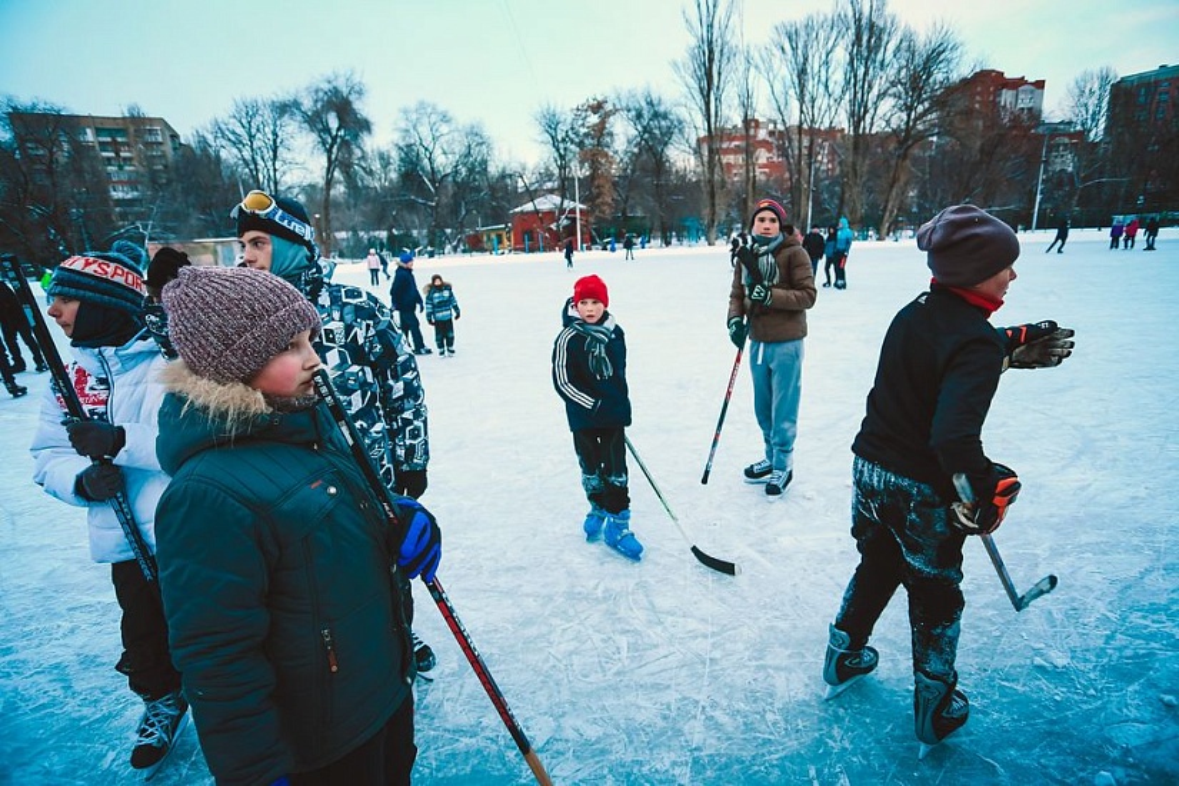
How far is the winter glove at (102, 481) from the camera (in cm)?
183.1
